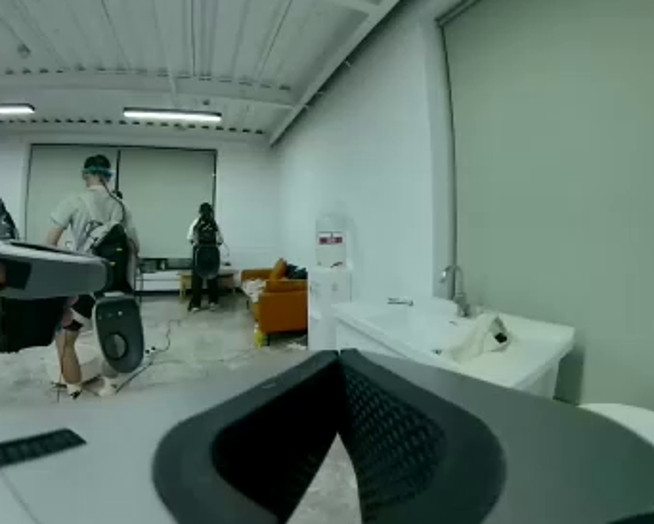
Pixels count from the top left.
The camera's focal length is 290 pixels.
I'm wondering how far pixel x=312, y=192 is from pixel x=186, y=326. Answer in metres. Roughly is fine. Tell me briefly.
Roughly 2.3 metres in a straight line.
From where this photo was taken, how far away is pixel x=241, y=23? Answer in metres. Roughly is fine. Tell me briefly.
Maybe 1.9 metres.
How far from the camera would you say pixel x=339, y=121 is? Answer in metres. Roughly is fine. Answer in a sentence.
I'd estimate 2.6 metres.
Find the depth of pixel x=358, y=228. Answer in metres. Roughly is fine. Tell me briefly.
Roughly 2.3 metres.
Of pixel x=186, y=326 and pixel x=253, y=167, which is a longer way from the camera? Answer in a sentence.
That would be pixel x=253, y=167.
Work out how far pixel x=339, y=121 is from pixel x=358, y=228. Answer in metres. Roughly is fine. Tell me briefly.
Roughly 1.1 metres.
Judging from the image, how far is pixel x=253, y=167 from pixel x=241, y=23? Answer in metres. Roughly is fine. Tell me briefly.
~3.3 metres
